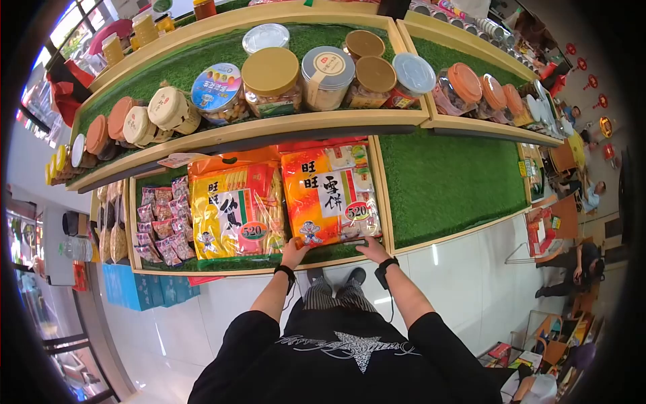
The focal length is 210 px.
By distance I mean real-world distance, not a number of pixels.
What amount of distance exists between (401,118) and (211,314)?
1.594 m

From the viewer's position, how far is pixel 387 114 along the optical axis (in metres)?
0.377

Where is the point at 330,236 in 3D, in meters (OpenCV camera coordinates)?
(0.031, 0.132, 0.701)

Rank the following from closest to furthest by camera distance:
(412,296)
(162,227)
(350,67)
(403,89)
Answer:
1. (350,67)
2. (403,89)
3. (412,296)
4. (162,227)

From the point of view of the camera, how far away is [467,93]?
0.314m

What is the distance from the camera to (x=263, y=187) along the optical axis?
717 mm

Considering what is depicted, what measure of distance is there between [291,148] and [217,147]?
364 millimetres

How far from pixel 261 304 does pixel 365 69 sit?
479mm

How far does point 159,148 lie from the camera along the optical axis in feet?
1.090

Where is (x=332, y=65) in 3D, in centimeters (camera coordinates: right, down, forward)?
(1.8, -20.2, 26.8)

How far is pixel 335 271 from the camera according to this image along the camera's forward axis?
4.380 ft

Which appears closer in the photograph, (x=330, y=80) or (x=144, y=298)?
(x=330, y=80)

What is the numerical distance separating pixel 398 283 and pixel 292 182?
47.1 centimetres

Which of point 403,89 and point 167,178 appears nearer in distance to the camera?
point 403,89

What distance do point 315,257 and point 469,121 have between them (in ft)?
2.219

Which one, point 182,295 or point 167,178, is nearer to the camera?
point 167,178

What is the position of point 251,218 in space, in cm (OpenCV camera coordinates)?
(-24.4, 7.5, 70.0)

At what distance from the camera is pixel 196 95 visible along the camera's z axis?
0.949ft

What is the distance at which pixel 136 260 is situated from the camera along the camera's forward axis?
0.647 meters

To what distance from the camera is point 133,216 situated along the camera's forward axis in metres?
0.675

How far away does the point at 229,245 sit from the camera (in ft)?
2.249

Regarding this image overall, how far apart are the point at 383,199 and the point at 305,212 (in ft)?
0.965

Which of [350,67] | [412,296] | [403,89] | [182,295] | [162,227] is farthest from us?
[182,295]
